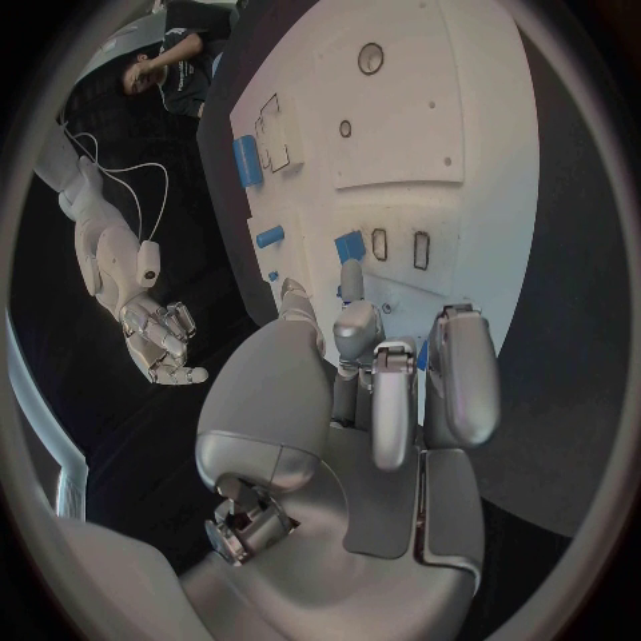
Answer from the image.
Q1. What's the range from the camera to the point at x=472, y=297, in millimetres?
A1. 114mm

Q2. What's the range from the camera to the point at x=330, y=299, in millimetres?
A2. 238mm

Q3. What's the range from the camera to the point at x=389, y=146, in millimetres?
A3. 104mm

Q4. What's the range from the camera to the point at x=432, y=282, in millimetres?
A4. 129mm

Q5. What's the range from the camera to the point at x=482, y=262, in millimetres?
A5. 98mm

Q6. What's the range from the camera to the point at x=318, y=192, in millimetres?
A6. 175mm

